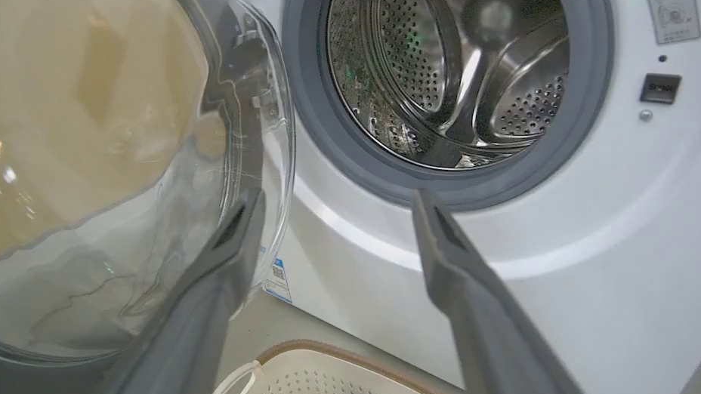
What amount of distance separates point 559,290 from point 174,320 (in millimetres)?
407

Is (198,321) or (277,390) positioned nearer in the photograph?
(198,321)

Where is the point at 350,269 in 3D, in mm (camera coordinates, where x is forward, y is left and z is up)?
(560, 1, -107)

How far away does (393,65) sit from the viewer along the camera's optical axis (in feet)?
2.583

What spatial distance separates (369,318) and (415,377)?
11.3cm

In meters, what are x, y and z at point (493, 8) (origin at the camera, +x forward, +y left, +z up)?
(0.638, -0.249, 0.328)

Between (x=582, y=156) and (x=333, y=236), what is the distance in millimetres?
325

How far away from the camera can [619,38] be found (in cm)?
27.7

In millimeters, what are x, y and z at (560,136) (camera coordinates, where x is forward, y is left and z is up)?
(331, -183, 54)

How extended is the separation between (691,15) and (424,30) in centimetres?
52.1

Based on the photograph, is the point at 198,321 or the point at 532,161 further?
the point at 532,161

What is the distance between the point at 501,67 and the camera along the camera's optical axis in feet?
2.209

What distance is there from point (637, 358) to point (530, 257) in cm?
13.8

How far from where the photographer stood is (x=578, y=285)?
375 mm

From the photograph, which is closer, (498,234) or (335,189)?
(498,234)

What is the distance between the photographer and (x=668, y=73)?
10.63 inches

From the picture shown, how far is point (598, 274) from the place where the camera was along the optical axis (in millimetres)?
359

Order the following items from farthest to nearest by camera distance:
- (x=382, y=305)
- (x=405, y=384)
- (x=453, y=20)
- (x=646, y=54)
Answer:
(x=453, y=20) > (x=382, y=305) > (x=405, y=384) > (x=646, y=54)

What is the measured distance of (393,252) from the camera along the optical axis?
50.5 centimetres

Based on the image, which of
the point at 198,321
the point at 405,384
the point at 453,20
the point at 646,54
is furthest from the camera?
the point at 453,20

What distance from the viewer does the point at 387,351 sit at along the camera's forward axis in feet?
2.020

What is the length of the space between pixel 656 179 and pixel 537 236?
0.115 m

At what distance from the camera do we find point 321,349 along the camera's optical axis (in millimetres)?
488
